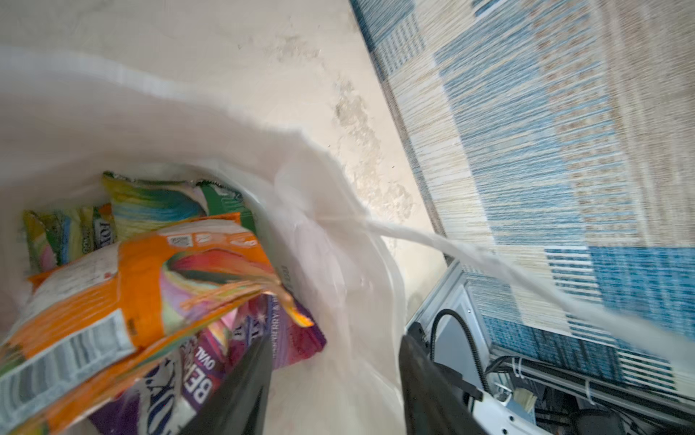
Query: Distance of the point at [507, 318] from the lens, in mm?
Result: 608 millimeters
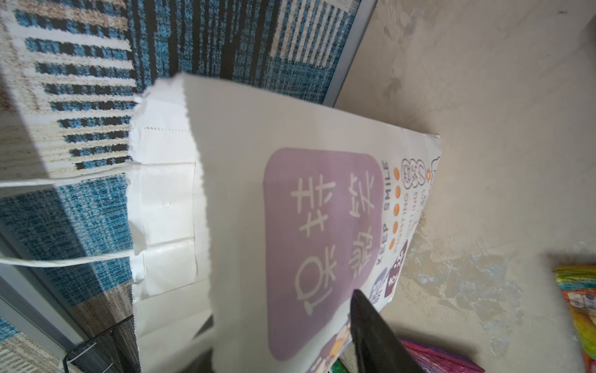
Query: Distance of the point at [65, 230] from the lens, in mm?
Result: 240 millimeters
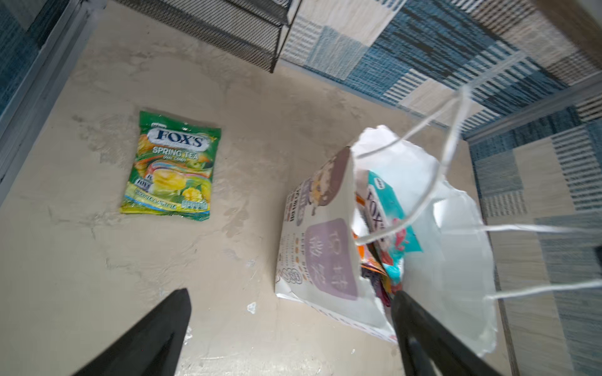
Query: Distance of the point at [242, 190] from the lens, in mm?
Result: 422 millimeters
